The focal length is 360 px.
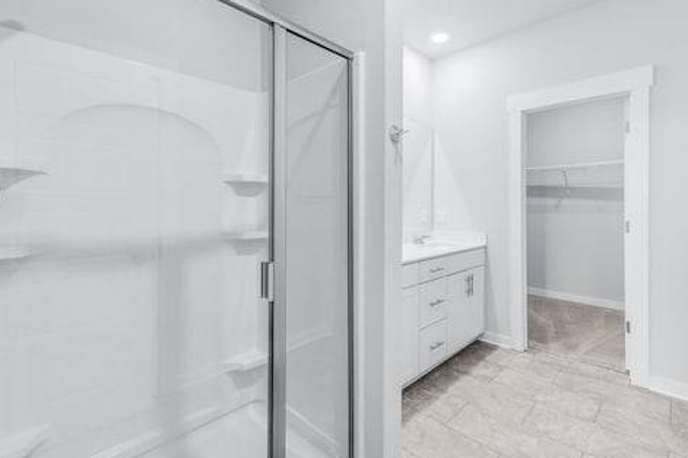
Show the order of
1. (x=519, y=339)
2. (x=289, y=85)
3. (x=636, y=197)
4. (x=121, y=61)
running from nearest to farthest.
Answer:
(x=289, y=85), (x=121, y=61), (x=636, y=197), (x=519, y=339)

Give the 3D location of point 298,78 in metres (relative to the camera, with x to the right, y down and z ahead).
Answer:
(-0.16, -0.54, 1.30)

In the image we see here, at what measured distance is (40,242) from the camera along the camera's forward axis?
1373 millimetres

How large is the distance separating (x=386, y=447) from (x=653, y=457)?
50.2 inches

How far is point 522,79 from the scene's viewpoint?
2.67 m

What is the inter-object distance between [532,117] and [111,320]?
4484 millimetres

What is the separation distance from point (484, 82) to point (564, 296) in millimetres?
2784

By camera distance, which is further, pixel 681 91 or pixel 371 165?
pixel 681 91

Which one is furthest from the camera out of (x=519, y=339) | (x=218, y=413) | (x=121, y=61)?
(x=519, y=339)

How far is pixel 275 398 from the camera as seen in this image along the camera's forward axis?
1309 mm

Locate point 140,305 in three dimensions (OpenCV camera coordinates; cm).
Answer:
(-88, 33, 163)

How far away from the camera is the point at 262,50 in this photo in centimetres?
126

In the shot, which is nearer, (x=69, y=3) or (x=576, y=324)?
(x=69, y=3)

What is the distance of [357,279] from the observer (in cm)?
145

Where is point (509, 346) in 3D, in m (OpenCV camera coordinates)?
(1.29, 0.91, 2.81)

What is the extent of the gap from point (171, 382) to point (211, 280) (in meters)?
0.48

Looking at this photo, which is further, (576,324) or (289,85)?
(576,324)

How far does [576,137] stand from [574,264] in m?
1.43

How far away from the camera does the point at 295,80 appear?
1288mm

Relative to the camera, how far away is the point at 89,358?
1.50 m

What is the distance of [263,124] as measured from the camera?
1.30 m

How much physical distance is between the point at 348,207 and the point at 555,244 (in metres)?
3.72

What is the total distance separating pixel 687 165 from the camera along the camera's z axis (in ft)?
6.66
